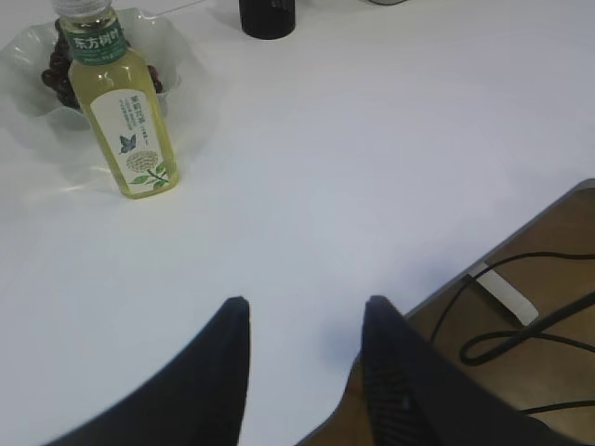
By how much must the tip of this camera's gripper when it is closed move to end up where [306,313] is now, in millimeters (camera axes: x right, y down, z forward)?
(5, 57, 264)

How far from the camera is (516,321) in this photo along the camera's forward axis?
1.188 metres

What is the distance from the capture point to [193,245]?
0.427 metres

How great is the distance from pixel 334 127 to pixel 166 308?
276 millimetres

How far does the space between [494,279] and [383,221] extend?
2.996 ft

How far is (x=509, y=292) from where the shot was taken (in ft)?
3.943

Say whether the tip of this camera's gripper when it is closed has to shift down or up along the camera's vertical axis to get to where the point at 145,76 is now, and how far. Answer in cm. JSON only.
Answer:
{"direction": "up", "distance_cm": 14.1}

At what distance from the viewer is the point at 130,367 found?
1.168ft

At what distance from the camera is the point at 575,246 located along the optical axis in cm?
132.4

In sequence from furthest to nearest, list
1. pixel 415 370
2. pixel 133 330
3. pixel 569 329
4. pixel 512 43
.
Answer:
pixel 569 329 > pixel 512 43 > pixel 133 330 > pixel 415 370

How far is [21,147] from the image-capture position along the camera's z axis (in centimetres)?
51.1

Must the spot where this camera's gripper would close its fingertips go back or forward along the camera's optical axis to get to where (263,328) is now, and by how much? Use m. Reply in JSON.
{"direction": "forward", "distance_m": 0.255}

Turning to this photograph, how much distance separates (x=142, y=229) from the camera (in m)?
0.439

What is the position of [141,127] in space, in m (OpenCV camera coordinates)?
(-0.137, -0.070, 0.403)

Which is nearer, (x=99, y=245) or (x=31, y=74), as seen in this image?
(x=99, y=245)

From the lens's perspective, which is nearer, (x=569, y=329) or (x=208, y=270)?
(x=208, y=270)

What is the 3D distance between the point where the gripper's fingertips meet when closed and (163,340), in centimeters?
28.3

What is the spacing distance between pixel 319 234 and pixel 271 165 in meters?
0.104

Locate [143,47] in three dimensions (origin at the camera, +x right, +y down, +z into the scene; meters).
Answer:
(-0.200, -0.208, 0.598)

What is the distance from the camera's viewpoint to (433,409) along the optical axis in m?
0.071

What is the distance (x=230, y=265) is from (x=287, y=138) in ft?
0.575

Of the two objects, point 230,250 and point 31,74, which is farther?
point 31,74

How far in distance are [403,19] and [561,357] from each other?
3.096ft

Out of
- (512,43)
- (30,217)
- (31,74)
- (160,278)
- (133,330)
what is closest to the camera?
(133,330)

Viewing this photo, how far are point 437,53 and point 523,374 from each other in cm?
86.7

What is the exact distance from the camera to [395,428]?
0.088 m

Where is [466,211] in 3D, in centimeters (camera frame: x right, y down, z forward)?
(16.6, 0.4, 45.3)
